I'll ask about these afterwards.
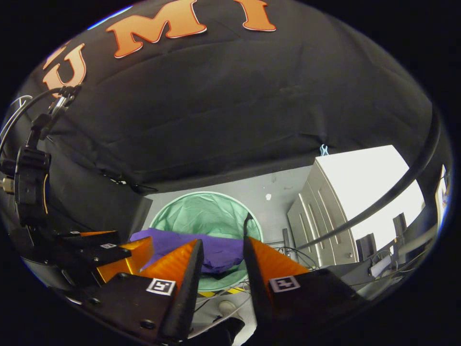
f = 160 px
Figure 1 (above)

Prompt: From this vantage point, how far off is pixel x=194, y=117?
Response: 699 millimetres.

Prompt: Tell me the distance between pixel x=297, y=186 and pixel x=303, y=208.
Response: They're about 547 millimetres apart.

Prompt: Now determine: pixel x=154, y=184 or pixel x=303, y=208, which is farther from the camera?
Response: It's pixel x=154, y=184.

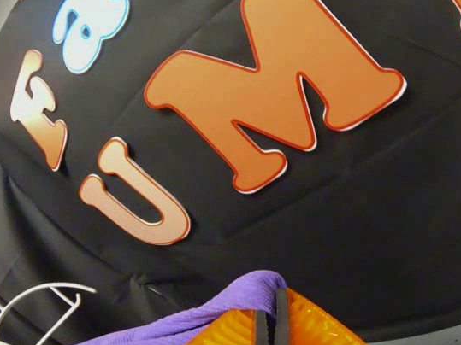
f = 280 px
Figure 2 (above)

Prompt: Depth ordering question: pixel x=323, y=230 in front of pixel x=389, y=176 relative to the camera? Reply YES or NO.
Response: NO

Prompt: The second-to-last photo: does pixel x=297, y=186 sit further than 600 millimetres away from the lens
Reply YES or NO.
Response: YES

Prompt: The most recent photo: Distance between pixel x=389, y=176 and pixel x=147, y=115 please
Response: Around 474 millimetres, point to point.

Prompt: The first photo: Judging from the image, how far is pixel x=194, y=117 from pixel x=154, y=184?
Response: Close to 705 millimetres.

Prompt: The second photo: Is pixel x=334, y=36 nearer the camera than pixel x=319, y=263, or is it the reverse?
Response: The closer one is pixel x=334, y=36.

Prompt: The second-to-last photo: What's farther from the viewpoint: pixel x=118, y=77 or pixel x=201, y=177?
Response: Pixel x=201, y=177 is further away.

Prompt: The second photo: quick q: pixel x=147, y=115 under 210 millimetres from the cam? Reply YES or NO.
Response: NO

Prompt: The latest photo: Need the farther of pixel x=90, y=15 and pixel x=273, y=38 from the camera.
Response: It's pixel x=90, y=15.

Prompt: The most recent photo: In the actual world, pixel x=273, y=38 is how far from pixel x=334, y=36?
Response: My estimate is 96 millimetres.

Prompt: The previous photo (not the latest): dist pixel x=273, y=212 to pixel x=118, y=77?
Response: About 1281 millimetres apart.

